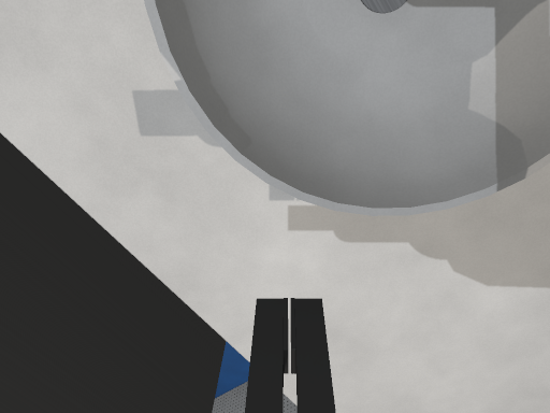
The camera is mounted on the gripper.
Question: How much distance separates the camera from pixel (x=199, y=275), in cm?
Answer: Approximately 20.2 cm.

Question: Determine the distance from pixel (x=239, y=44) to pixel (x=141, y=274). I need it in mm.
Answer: Approximately 654 mm.

